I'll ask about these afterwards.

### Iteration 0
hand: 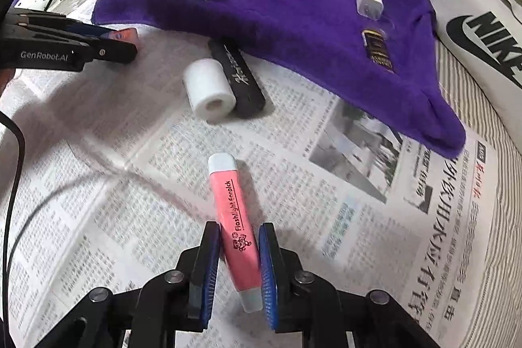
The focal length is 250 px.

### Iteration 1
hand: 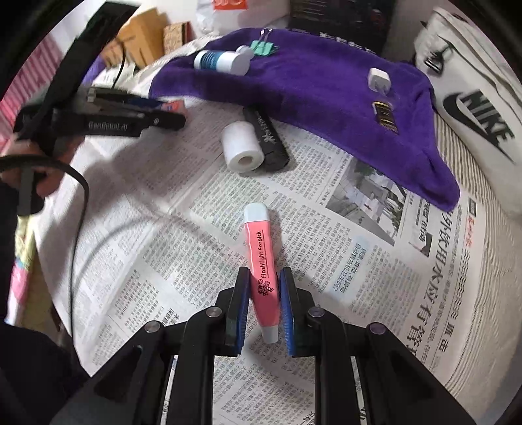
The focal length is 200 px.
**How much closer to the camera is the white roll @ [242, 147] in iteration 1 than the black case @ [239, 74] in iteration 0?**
1.3 in.

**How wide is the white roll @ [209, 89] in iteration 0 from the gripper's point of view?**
1.1 in.

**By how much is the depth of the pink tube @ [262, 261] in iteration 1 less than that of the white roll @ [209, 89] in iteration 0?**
1.1 in.

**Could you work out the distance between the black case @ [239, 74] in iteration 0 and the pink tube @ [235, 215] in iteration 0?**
4.0 in.

